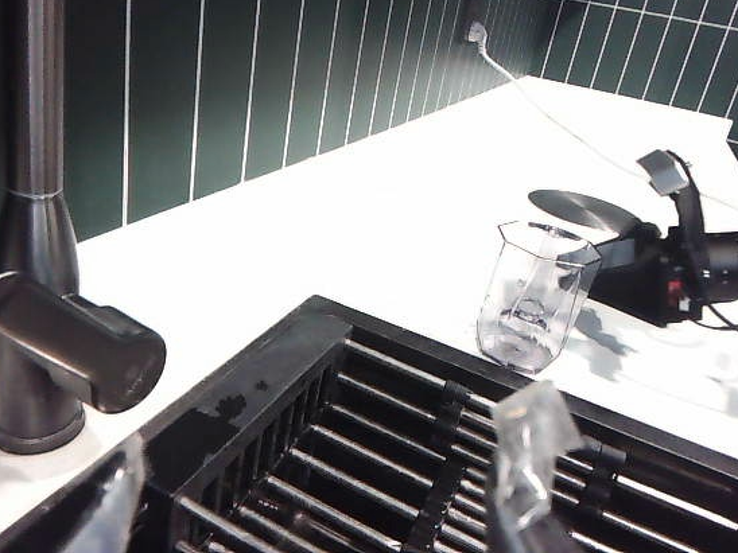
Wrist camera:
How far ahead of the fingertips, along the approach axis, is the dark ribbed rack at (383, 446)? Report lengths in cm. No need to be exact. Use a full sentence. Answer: Depth-wise, along the approach, the dark ribbed rack at (383, 446) lies in front of the fingers by 27 cm.
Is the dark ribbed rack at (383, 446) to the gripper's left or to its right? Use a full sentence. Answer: To reach the dark ribbed rack at (383, 446), the hand has to go right.
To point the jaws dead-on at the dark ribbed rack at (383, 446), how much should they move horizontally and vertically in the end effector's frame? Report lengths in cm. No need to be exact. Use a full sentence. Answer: The sideways and vertical offset from the gripper's axis to the dark ribbed rack at (383, 446) is 2 cm right and 30 cm down.
